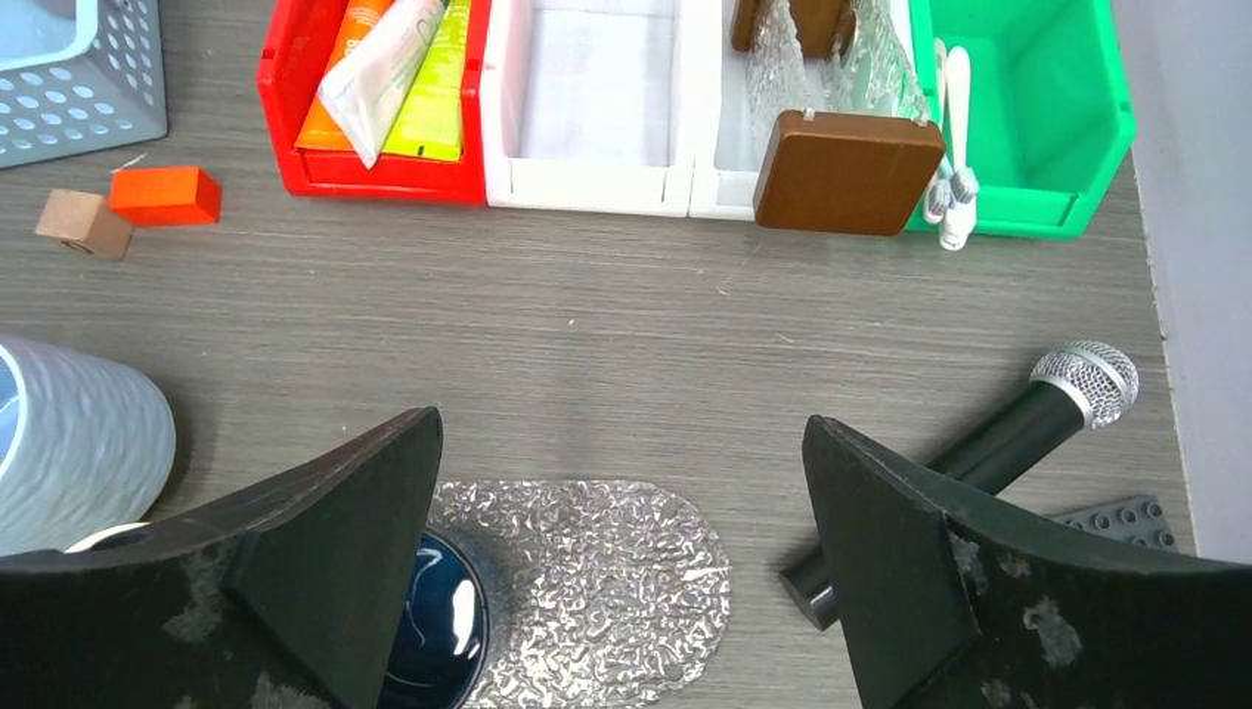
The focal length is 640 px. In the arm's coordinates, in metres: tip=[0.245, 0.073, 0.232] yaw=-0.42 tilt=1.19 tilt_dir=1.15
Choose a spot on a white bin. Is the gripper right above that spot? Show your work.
White bin: at (592, 89)
Where the gripper would land: (620, 504)
Gap right in the picture ≈ -0.023 m
Gap up in the picture ≈ 0.277 m
Picture right, in the arm's axes = (cos(yaw), sin(yaw)) = (cos(-0.42), sin(-0.42)) = (0.913, -0.408)
Picture up, in the arm's axes = (-sin(yaw), cos(yaw)) = (0.408, 0.913)
Move = gap right * picture right + gap up * picture up = -0.023 * (0.913, -0.408) + 0.277 * (0.408, 0.913) = (0.092, 0.262) m
New position = tip + move = (0.245, 0.073) + (0.092, 0.262) = (0.337, 0.335) m
Length of the move = sqrt(0.092^2 + 0.262^2) = 0.278 m
Lined up (within 0.02 m)? 0.278 >= 0.02, so no
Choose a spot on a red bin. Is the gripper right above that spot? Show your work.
Red bin: at (276, 89)
Where the gripper would land: (620, 504)
Gap right in the picture ≈ -0.191 m
Gap up in the picture ≈ 0.214 m
Picture right, in the arm's axes = (cos(yaw), sin(yaw)) = (cos(-0.42), sin(-0.42)) = (0.913, -0.408)
Picture up, in the arm's axes = (-sin(yaw), cos(yaw)) = (0.408, 0.913)
Move = gap right * picture right + gap up * picture up = -0.191 * (0.913, -0.408) + 0.214 * (0.408, 0.913) = (-0.087, 0.273) m
New position = tip + move = (0.245, 0.073) + (-0.087, 0.273) = (0.158, 0.346) m
Length of the move = sqrt((-0.087)^2 + 0.273^2) = 0.287 m
Lined up (within 0.02 m)? 0.287 >= 0.02, so no
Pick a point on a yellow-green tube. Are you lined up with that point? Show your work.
Yellow-green tube: at (440, 105)
Where the gripper would land: (620, 504)
Gap right in the picture ≈ -0.110 m
Gap up in the picture ≈ 0.228 m
Picture right, in the arm's axes = (cos(yaw), sin(yaw)) = (cos(-0.42), sin(-0.42)) = (0.913, -0.408)
Picture up, in the arm's axes = (-sin(yaw), cos(yaw)) = (0.408, 0.913)
Move = gap right * picture right + gap up * picture up = -0.110 * (0.913, -0.408) + 0.228 * (0.408, 0.913) = (-0.007, 0.253) m
New position = tip + move = (0.245, 0.073) + (-0.007, 0.253) = (0.238, 0.326) m
Length of the move = sqrt((-0.007)^2 + 0.253^2) = 0.253 m
Lined up (within 0.02 m)? 0.253 >= 0.02, so no
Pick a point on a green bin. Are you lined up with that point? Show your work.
Green bin: at (1047, 105)
Where the gripper would land: (620, 504)
Gap right in the picture ≈ 0.272 m
Gap up in the picture ≈ 0.250 m
Picture right, in the arm's axes = (cos(yaw), sin(yaw)) = (cos(-0.42), sin(-0.42)) = (0.913, -0.408)
Picture up, in the arm's axes = (-sin(yaw), cos(yaw)) = (0.408, 0.913)
Move = gap right * picture right + gap up * picture up = 0.272 * (0.913, -0.408) + 0.250 * (0.408, 0.913) = (0.350, 0.117) m
New position = tip + move = (0.245, 0.073) + (0.350, 0.117) = (0.595, 0.190) m
Length of the move = sqrt(0.350^2 + 0.117^2) = 0.369 m
Lined up (within 0.02 m)? 0.369 >= 0.02, so no
